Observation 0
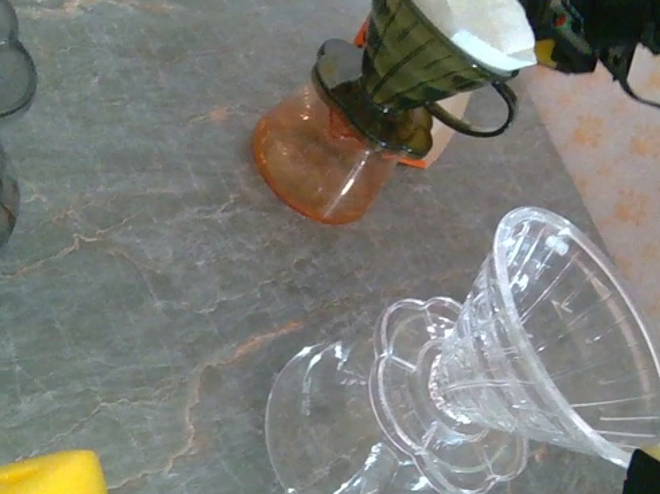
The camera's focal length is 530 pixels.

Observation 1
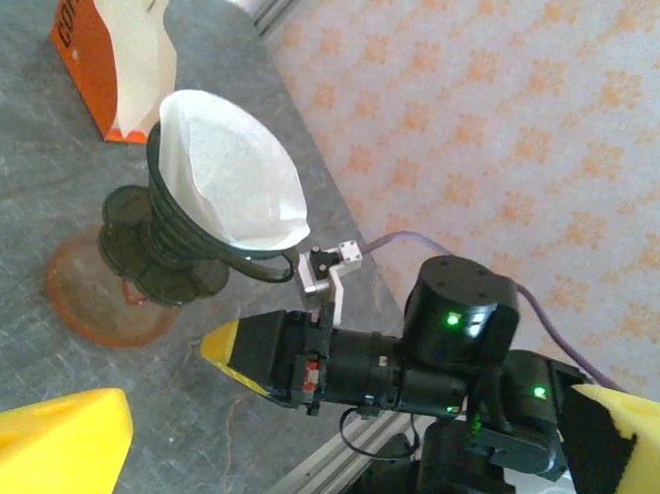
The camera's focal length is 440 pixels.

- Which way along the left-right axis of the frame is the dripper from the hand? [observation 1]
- left
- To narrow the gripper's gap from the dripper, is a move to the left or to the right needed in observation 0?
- right
